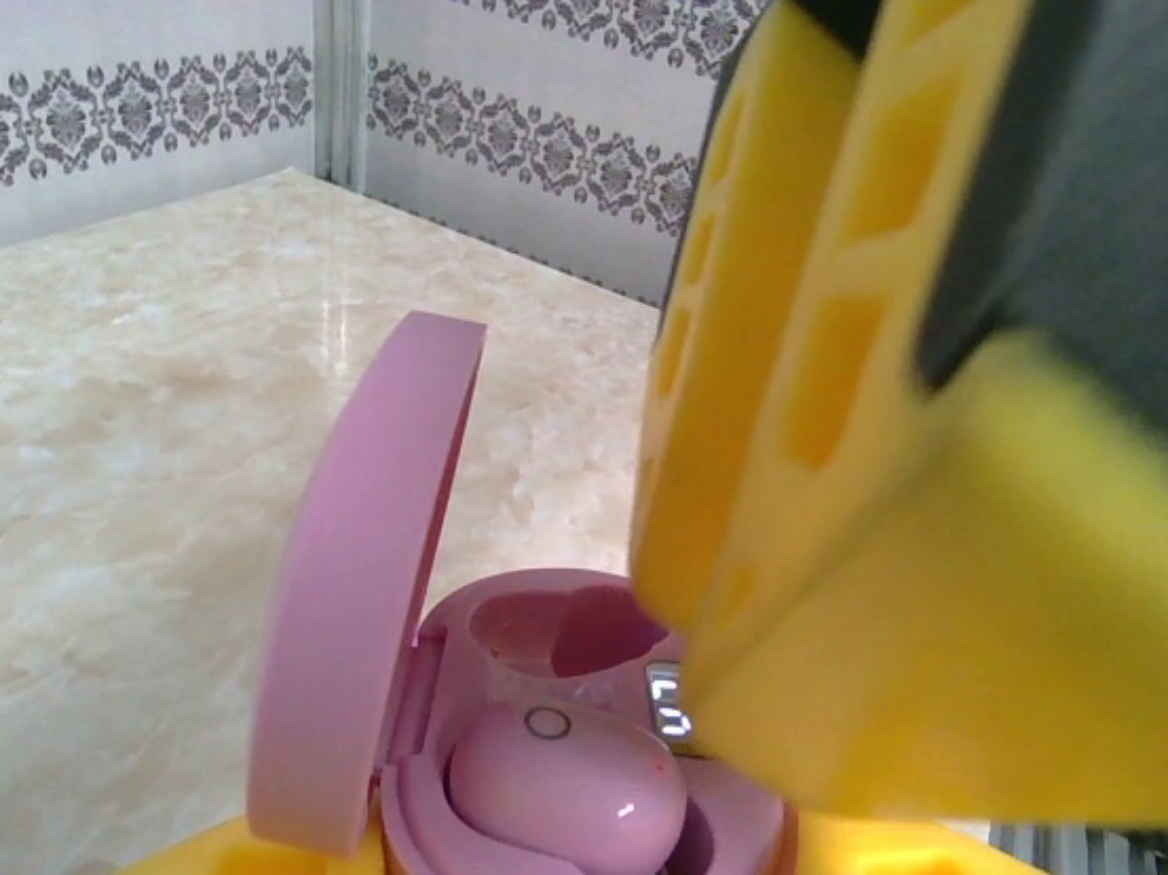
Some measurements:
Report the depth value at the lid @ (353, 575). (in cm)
Roughly 5.7 cm.

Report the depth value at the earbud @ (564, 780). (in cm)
Roughly 6.9 cm.

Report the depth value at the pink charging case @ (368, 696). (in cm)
Roughly 5.9 cm.

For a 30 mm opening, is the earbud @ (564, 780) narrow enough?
Yes.

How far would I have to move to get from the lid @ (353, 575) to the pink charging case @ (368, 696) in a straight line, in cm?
Roughly 0.9 cm.

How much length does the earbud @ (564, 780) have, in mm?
Roughly 21 mm.

